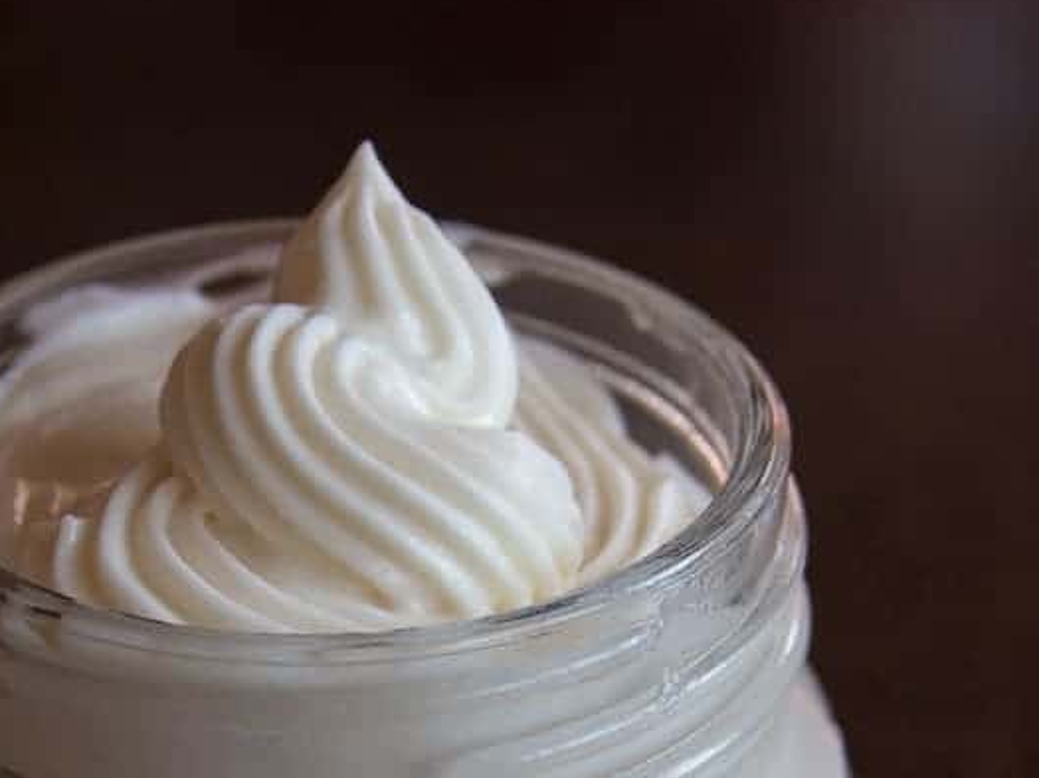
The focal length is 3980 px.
What depth would a depth sensor at the camera report for the jar rim?
11.6 in
Give an estimate of the distance between the white whipped cream swirl at (339, 450) and point (282, 484).
0.2 in
the depth at point (117, 398)?
13.1 in
Please tell me the depth of the white whipped cream swirl as seen from the camera.
11.8 in
